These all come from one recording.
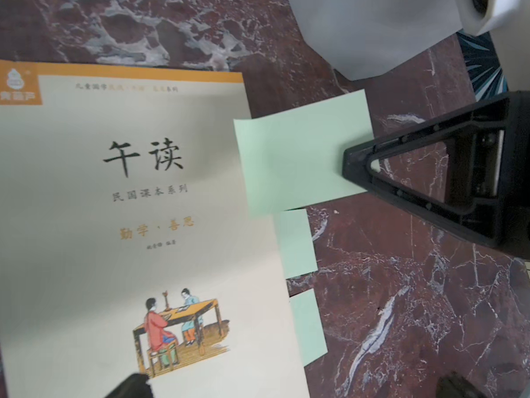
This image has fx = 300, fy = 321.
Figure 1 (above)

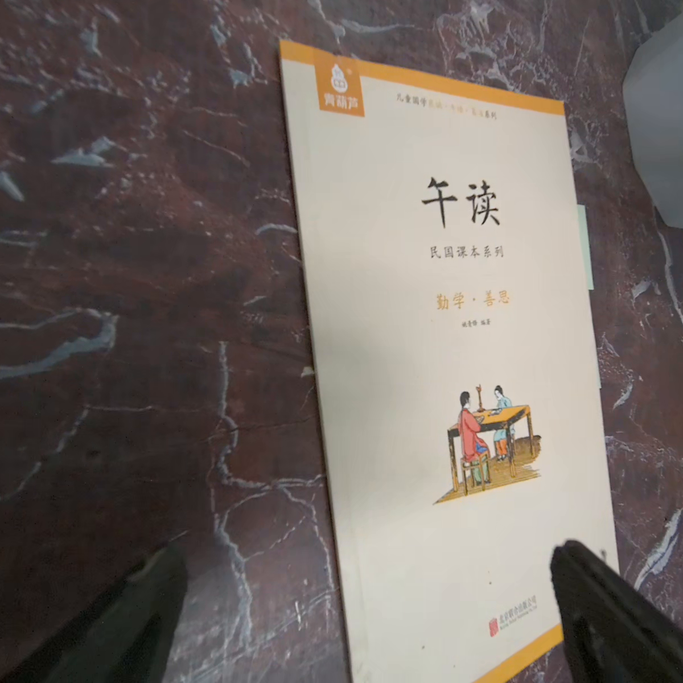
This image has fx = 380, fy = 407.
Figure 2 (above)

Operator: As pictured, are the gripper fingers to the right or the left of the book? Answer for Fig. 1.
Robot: right
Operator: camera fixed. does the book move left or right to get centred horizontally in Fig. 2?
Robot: left
